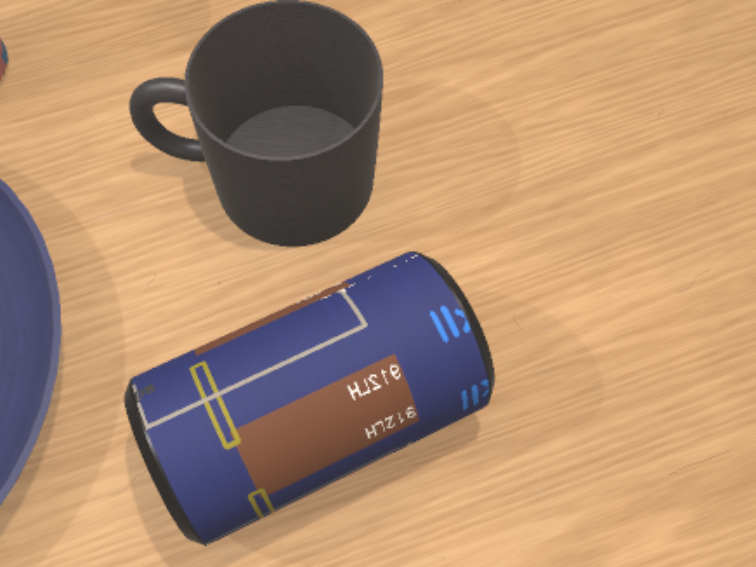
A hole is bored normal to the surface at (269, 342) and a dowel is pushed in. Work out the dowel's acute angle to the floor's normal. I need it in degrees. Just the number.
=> 26
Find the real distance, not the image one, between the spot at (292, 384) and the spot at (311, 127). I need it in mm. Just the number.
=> 157
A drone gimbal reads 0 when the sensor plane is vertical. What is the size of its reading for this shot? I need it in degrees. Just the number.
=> 65
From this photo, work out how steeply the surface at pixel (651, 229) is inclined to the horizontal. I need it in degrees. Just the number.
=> 0
